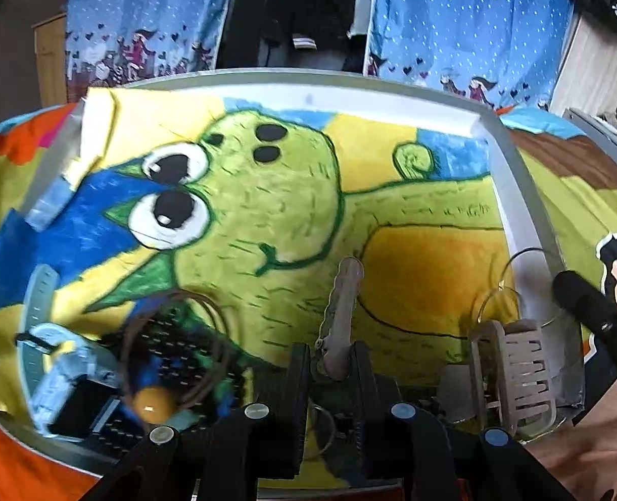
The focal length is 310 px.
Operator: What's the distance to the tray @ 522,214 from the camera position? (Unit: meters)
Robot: Around 0.185 meters.
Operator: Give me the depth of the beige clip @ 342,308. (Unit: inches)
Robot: 5.2 inches from the camera.
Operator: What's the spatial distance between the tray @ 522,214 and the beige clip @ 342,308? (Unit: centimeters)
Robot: It's about 15.8 centimeters.
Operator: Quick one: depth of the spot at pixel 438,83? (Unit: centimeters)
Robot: Looks like 78.0 centimeters.
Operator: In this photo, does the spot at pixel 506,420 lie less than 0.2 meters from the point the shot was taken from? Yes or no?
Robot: Yes
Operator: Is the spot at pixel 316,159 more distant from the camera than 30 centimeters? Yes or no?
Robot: No
